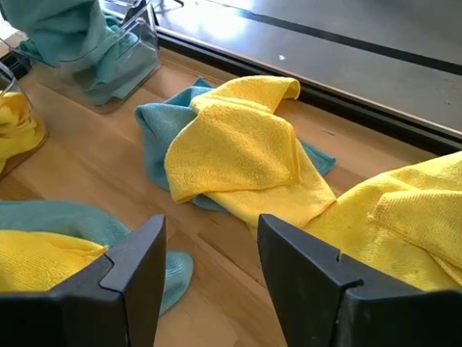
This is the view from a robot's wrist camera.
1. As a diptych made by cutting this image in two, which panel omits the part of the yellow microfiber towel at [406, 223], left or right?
Left.
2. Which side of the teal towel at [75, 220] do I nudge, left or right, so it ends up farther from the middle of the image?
Right.
